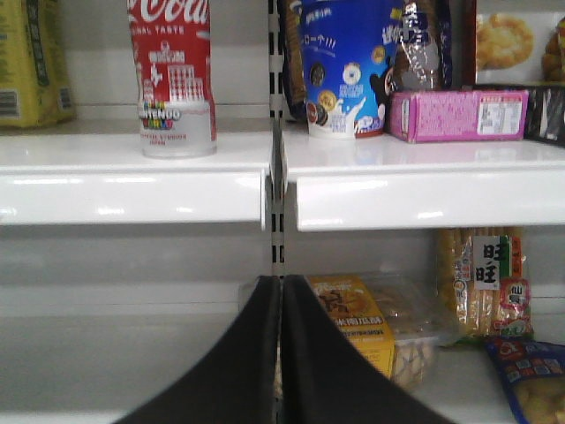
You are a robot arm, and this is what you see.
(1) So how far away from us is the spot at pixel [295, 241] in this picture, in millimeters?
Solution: It's roughly 651 millimeters from the lens.
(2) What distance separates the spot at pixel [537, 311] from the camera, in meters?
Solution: 0.66 meters.
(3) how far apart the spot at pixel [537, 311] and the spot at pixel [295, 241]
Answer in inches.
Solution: 15 inches or so.
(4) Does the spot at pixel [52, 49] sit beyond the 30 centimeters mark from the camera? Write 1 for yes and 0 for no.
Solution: 1
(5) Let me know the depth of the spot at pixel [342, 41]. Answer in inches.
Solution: 13 inches.
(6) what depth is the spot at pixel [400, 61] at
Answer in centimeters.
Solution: 49 centimeters, roughly.
